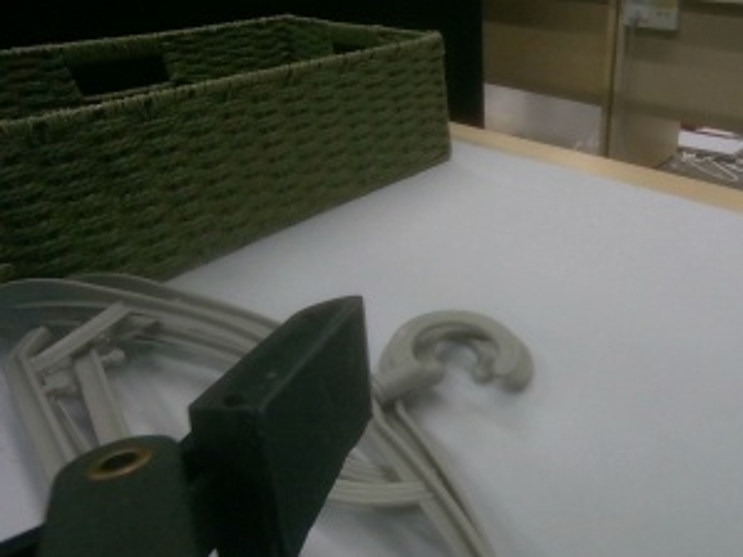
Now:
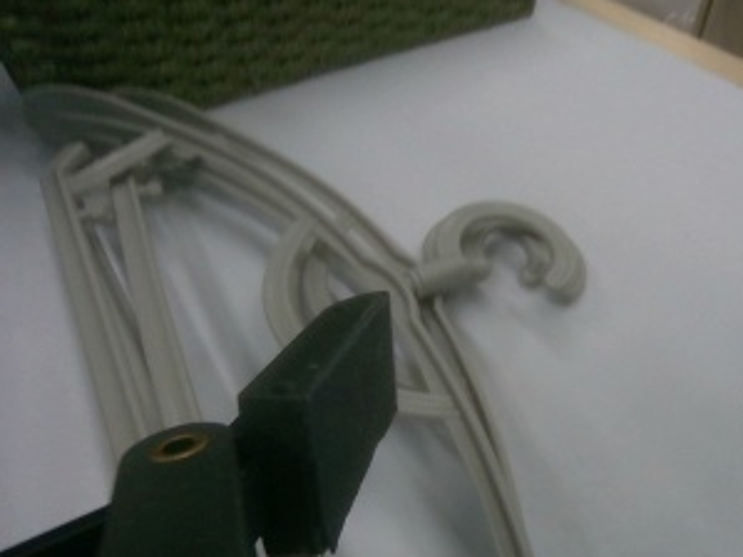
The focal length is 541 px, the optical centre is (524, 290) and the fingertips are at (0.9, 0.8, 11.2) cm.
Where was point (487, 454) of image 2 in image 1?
[466, 529]
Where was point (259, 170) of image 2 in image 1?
[217, 320]
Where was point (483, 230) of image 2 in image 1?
[432, 339]
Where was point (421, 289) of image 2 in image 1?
[382, 396]
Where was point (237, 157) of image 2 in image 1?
[195, 313]
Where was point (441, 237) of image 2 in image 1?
[394, 348]
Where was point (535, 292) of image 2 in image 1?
[489, 385]
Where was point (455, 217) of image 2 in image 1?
[405, 329]
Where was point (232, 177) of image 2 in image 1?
[191, 335]
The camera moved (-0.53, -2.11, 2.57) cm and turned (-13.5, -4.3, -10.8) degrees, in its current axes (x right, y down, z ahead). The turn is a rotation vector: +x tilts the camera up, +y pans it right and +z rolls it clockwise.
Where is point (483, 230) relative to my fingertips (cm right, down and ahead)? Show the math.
Same point in image 1: (432, 339)
Lens distortion: small
Without the rotation = (432, 339) rotated by (13.5, 4.3, 10.8) degrees = (477, 197)
Disparity in y = 197 - 230 = -33 px
Pixels from centre = 197 - 290 = -93 px
Depth = (focal length * move down - pixels from centre * move ahead) / disparity = (541 * (-2.11) - (-93) * 2.57) / (-33) = (-1141.51 - (-239.01)) / (-33) = -902.5 / (-33) = 27.3 cm
Right of the camera = (x - centre x) * depth / focal length = (483 - 524) * 27.3 / 541 = -2.1 cm
Down from the camera = (y - centre y) * depth / focal length = (230 - 290) * 27.3 / 541 = -3.0 cm
From the fingertips = (right, down, depth) - fingertips = (-2.1, -3.0, 27.3) - (0.9, 0.8, 11.2) = (-3.0, -3.8, 16.1) cm
Would the fingertips close on that exact spot? no
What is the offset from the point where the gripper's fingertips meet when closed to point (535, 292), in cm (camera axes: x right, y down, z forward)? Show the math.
Same point in image 1: (489, 385)
Lens distortion: small
Without the rotation = (489, 385) rotated by (13.5, 4.3, 10.8) degrees = (525, 253)
Disparity in y = 253 - 292 = -39 px
Pixels from centre = 253 - 290 = -37 px
Depth = (focal length * move down - pixels from centre * move ahead) / disparity = (541 * (-2.11) - (-37) * 2.57) / (-39) = (-1141.51 - (-95.09)) / (-39) = -1046.42 / (-39) = 26.8 cm
Right of the camera = (x - centre x) * depth / focal length = (535 - 524) * 26.8 / 541 = 0.5 cm
Down from the camera = (y - centre y) * depth / focal length = (292 - 290) * 26.8 / 541 = 0.1 cm
From the fingertips = (right, down, depth) - fingertips = (0.5, 0.1, 26.8) - (0.9, 0.8, 11.2) = (-0.4, -0.7, 15.6) cm
Would the fingertips close on that exact spot? no
